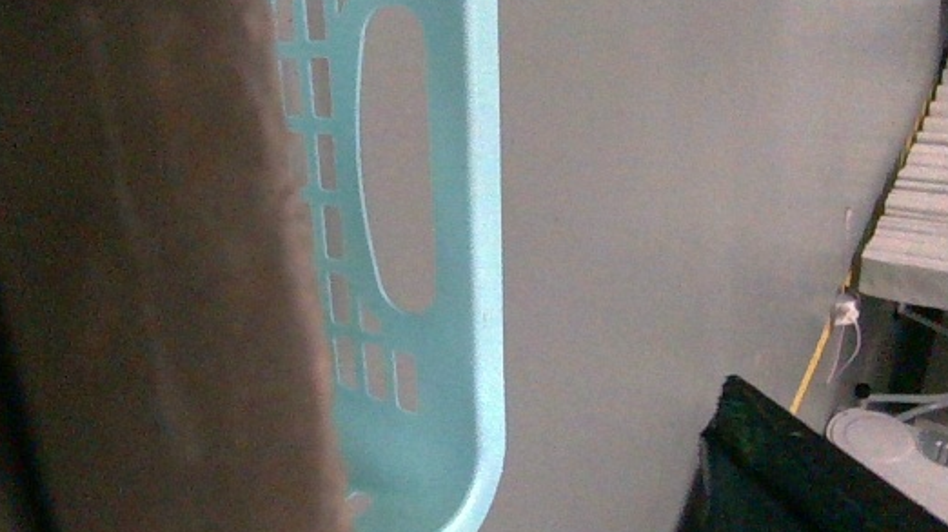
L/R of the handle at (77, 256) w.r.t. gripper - Left.
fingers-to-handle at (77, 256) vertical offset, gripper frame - Up: 32 mm.
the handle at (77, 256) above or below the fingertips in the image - Above.
